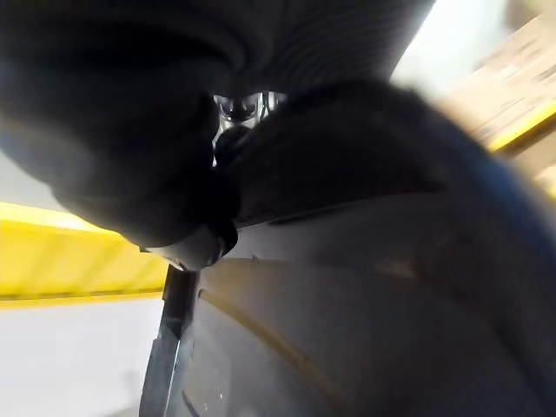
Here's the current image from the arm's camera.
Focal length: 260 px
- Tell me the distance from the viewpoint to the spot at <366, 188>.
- about 0.087 m
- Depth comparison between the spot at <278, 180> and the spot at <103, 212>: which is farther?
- the spot at <278, 180>
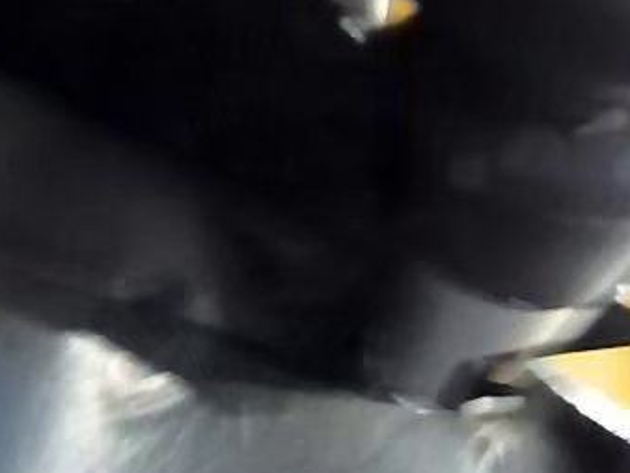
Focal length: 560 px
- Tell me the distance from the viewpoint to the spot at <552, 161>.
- about 0.086 m
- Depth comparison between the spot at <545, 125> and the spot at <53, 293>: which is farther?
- the spot at <53, 293>
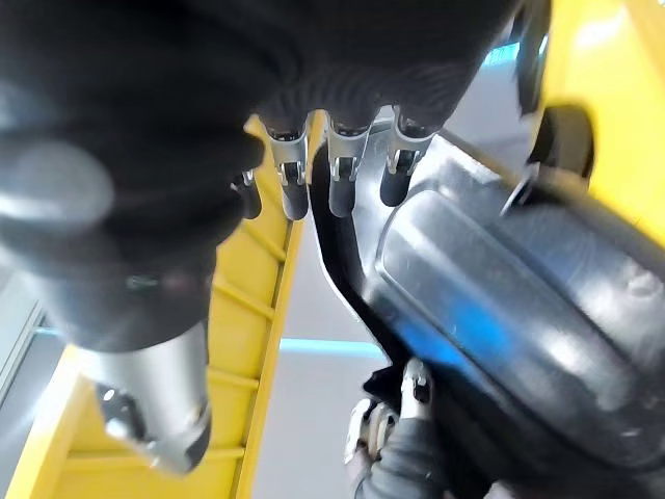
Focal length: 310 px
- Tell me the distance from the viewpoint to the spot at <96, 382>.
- about 0.077 m
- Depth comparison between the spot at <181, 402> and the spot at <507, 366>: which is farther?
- the spot at <507, 366>
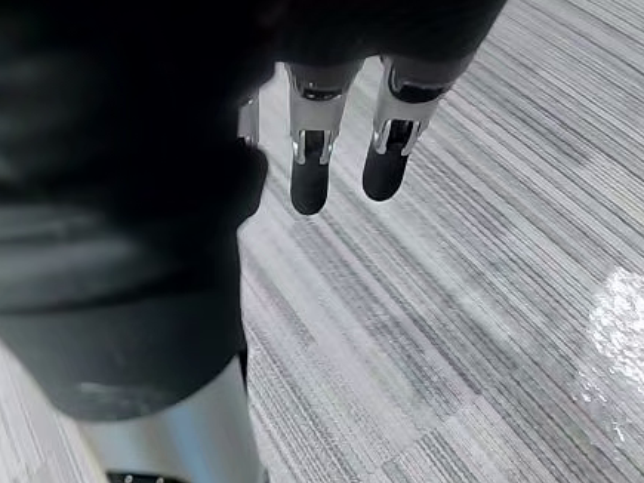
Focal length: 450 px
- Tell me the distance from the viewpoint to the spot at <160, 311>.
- about 0.058 m
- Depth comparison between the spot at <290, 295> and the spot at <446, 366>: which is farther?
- the spot at <290, 295>
